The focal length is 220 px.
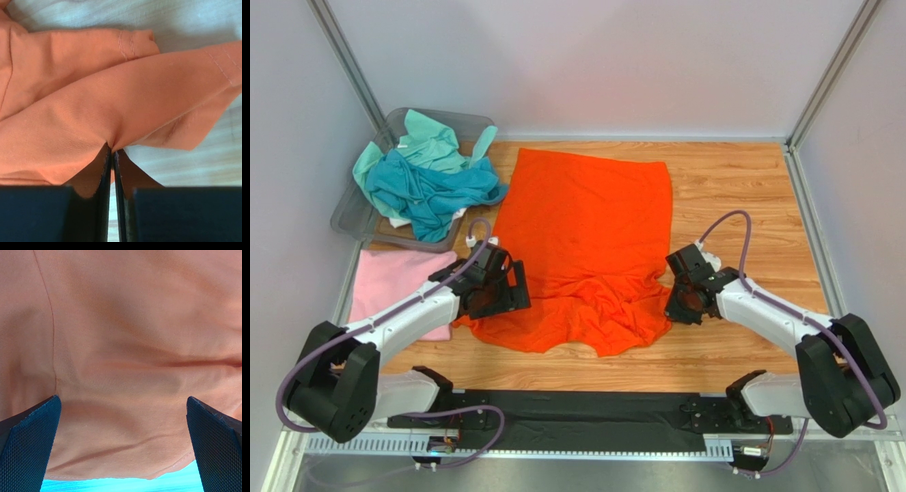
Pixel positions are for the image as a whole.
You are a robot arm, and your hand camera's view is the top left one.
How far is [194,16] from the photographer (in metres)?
0.11

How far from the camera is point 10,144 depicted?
14.4cm

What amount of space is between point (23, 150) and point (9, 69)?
0.177 feet

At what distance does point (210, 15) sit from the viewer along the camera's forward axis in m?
0.11

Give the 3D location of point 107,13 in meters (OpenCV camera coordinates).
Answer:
(-0.007, -0.056, 0.112)

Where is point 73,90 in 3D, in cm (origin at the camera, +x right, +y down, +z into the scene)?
(-2.7, -1.8, 12.5)

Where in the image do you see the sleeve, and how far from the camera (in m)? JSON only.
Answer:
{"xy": [185, 76], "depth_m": 0.111}

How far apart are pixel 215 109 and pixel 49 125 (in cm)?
9.9

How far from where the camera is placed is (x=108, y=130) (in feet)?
0.42

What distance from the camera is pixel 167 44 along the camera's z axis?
11.6 centimetres

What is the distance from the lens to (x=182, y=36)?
0.11 m

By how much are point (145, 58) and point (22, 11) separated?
0.07 meters

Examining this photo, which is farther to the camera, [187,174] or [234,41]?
[187,174]

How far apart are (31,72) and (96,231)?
0.10 metres

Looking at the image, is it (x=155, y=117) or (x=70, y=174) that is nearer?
(x=155, y=117)

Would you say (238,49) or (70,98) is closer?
(238,49)

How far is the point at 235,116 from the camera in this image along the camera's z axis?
131 millimetres

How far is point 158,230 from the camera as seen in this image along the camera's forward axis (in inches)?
1.18
